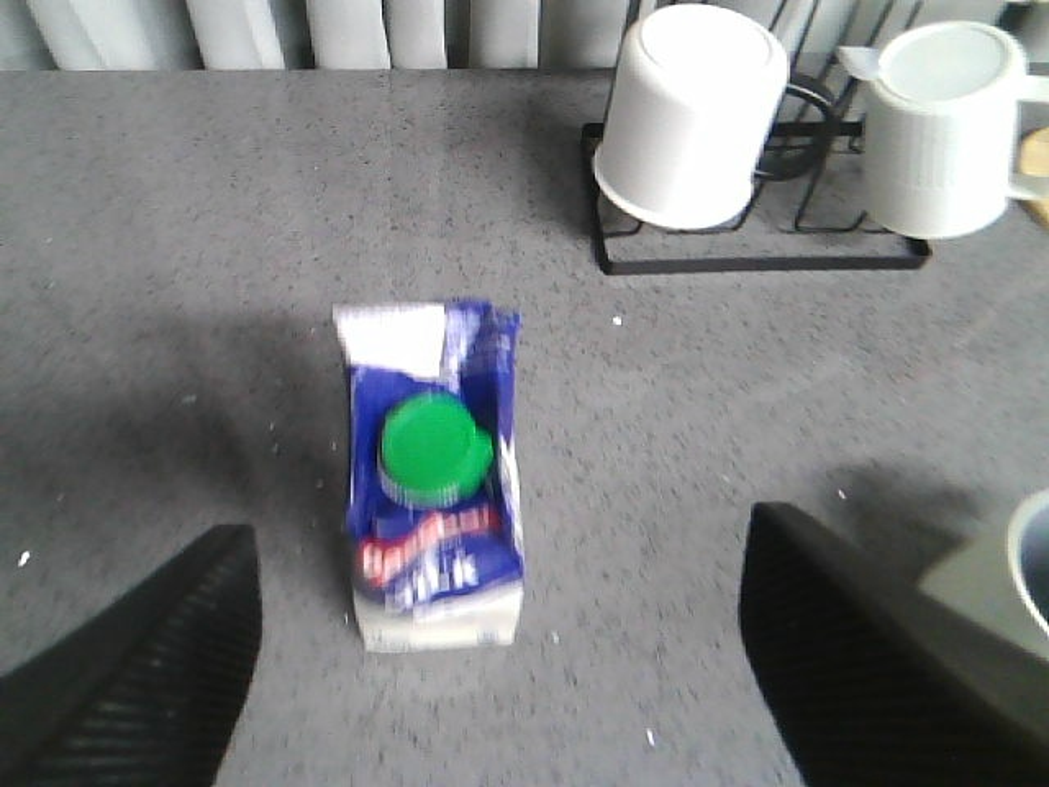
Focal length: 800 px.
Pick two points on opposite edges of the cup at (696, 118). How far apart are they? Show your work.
Physical span ≈ 12.6 cm
Opposite edges: (612, 97), (825, 150)
Span in the image = √((825 - 612)² + (150 - 97)²) = 219 px
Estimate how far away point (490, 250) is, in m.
0.54
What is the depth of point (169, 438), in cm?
45.7
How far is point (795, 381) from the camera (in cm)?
51.1
